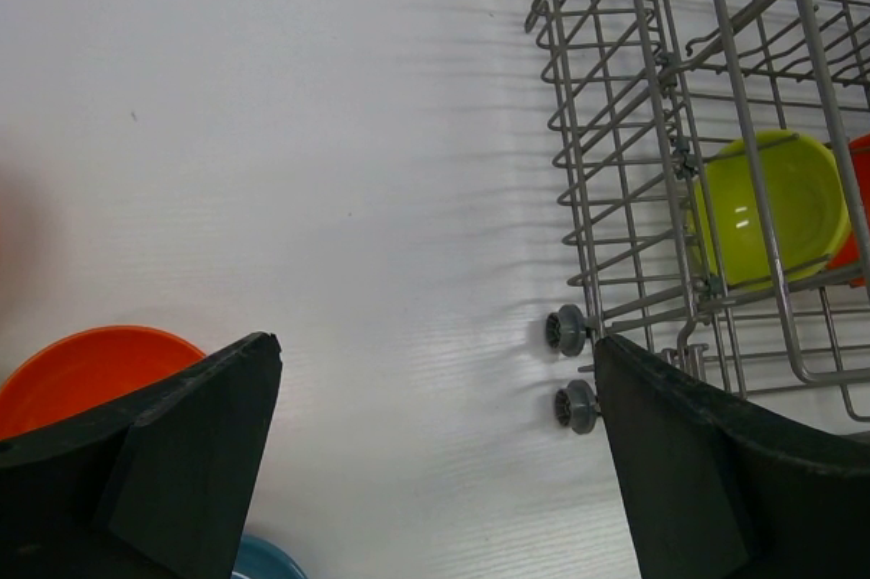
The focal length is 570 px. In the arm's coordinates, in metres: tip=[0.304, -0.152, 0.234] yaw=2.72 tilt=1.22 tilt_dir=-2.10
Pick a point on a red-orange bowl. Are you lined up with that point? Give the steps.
Red-orange bowl: pixel (81, 369)
Where the gripper would land if lowered vertically: (356, 414)
Offset right in the picture: about -0.146 m
Offset up in the picture: about 0.017 m
Picture right, in the arm's axes = (cos(yaw), sin(yaw)) = (cos(2.72), sin(2.72)) = (-0.912, 0.409)
Picture up, in the arm's axes = (-sin(yaw), cos(yaw)) = (-0.409, -0.912)
Move = offset right * picture right + offset up * picture up = -0.146 * (-0.912, 0.409) + 0.017 * (-0.409, -0.912) = (0.126, -0.075) m
Goal = tip + move = (0.304, -0.152) + (0.126, -0.075) = (0.430, -0.227) m
Length of the move = sqrt(0.126^2 + (-0.075)^2) = 0.147 m
Lined up (within 0.02 m)? 0.147 >= 0.02, so no
